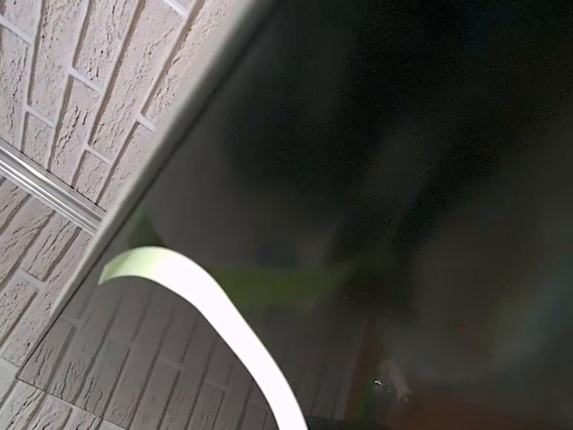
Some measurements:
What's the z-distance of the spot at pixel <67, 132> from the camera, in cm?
about 72.9 cm
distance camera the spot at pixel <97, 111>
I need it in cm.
about 66.4 cm
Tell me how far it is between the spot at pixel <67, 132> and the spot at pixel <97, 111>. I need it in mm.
about 94 mm
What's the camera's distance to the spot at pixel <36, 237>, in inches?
about 32.4 in
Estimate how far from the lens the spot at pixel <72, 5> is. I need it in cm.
about 54.6 cm
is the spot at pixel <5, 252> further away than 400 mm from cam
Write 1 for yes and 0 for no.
1
